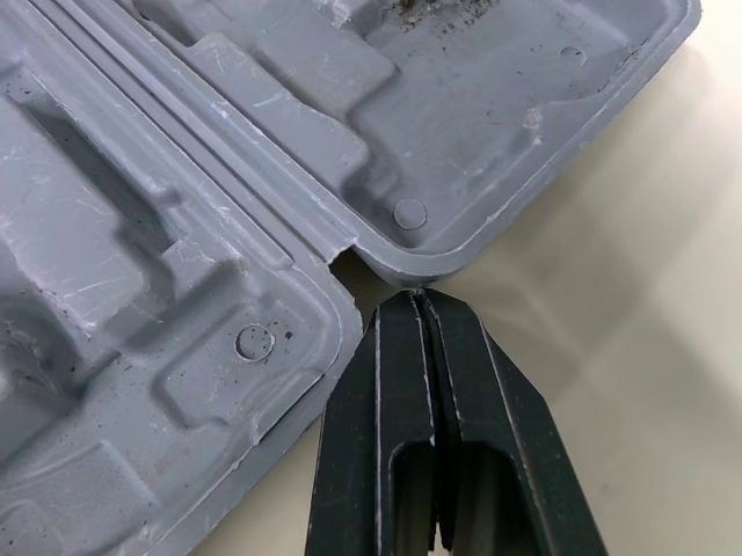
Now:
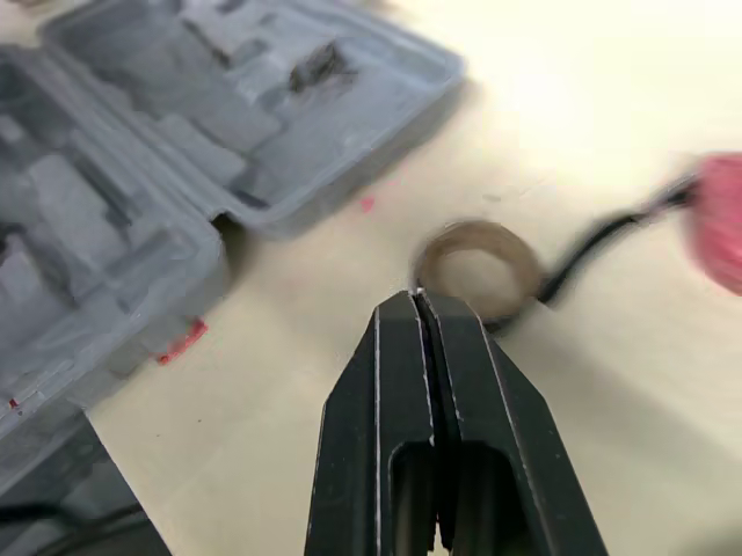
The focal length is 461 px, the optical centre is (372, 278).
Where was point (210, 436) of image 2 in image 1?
out of view
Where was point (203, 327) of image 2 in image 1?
out of view
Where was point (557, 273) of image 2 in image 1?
out of view
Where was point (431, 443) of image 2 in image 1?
on the gripper
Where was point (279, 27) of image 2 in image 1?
out of view
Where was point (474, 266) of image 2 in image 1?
out of view
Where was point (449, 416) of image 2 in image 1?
on the gripper
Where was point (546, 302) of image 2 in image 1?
out of view
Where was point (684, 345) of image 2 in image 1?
out of view
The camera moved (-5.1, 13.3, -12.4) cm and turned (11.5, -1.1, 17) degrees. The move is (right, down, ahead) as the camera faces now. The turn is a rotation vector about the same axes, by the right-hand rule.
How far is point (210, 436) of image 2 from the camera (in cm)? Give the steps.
Match in image 1: out of view, so can't triangulate
Estimated depth: about 13.8 cm
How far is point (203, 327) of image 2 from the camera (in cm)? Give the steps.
Match in image 1: out of view, so can't triangulate
Estimated depth: about 15.9 cm
